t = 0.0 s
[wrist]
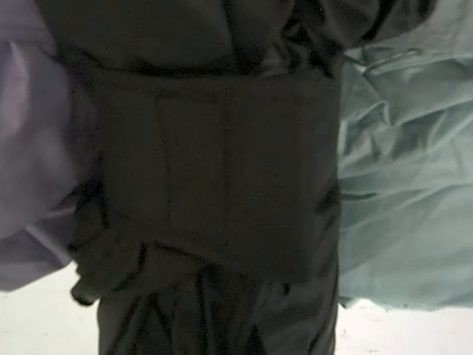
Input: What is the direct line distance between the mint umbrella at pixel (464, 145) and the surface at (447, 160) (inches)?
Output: 0.2
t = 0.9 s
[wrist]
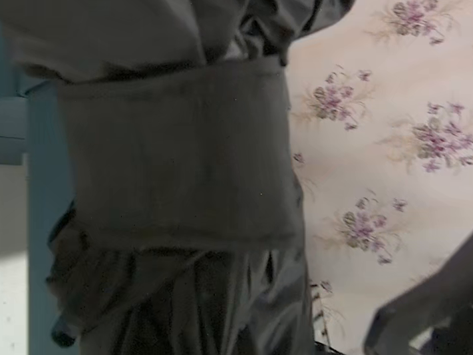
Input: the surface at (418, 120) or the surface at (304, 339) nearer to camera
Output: surface at (304, 339)
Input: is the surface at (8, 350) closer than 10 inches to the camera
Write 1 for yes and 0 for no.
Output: 0
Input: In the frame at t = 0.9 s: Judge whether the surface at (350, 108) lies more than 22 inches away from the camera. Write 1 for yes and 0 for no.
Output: 1
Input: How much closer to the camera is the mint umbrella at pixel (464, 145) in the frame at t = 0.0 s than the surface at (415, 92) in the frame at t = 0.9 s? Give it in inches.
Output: 28.3
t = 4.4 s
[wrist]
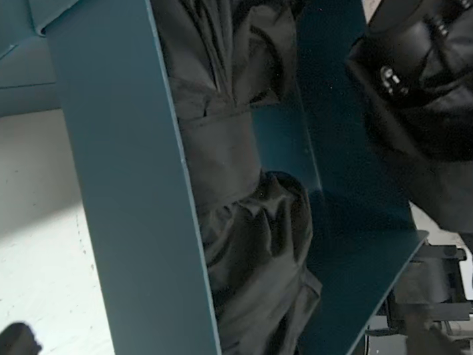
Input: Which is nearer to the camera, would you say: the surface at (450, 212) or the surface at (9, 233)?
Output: surface at (450, 212)
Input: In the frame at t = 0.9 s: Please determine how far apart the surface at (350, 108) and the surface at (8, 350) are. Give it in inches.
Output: 27.4
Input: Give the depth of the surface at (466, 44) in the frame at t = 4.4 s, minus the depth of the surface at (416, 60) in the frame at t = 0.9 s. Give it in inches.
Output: -26.2
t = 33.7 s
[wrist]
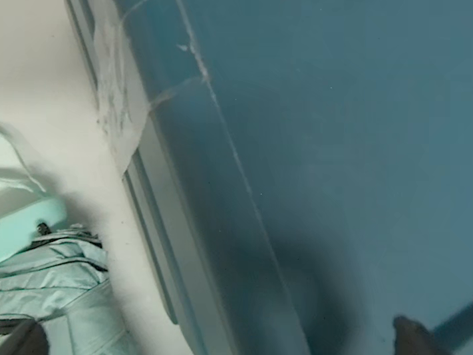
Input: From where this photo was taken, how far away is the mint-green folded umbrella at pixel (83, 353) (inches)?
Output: 10.2
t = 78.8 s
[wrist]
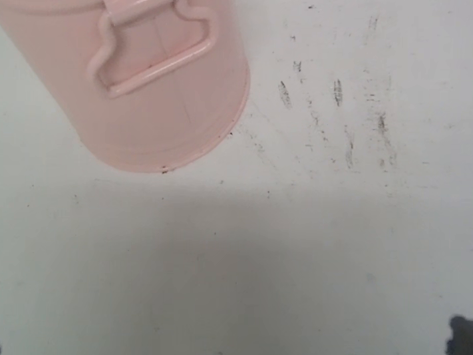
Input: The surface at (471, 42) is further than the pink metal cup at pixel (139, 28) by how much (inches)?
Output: 3.2
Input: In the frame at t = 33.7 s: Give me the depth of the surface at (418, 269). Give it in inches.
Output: 4.7
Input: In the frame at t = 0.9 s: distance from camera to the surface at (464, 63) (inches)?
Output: 31.1
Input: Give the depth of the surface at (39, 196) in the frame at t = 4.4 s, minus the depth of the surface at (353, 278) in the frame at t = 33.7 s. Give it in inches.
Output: 8.2
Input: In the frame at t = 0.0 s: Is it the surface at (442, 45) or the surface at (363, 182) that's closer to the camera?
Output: surface at (442, 45)
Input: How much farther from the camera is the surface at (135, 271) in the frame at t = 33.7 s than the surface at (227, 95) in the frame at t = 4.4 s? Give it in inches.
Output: 6.2
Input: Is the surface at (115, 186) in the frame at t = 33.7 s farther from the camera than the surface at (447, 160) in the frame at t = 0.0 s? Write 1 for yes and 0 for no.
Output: 1
